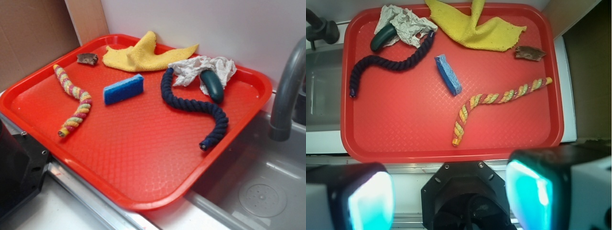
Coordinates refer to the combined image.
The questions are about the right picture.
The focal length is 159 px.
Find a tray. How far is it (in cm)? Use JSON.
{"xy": [402, 134], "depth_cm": 29.3}
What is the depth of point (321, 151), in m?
0.290
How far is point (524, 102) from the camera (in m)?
0.301
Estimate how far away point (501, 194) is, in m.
0.264
